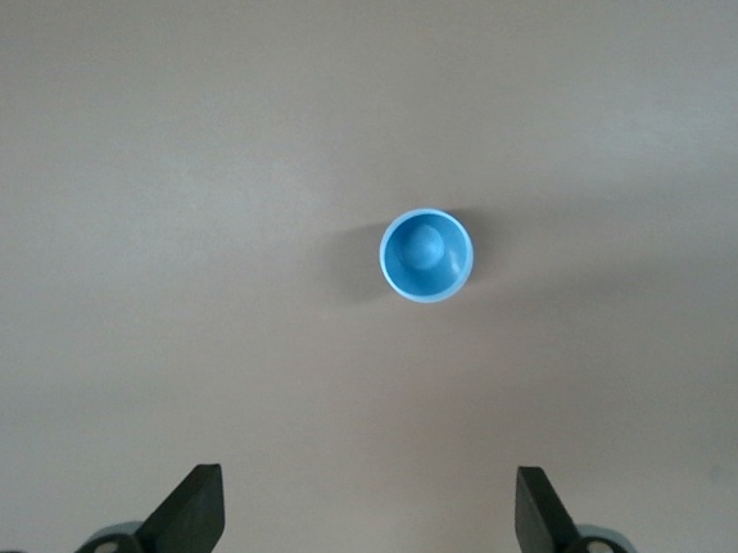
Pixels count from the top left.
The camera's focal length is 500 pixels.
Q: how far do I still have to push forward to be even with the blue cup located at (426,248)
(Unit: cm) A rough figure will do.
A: 35 centimetres or so.
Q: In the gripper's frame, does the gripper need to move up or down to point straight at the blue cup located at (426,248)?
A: It's up.
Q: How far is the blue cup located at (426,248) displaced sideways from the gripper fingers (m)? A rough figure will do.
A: 0.04 metres right, roughly.
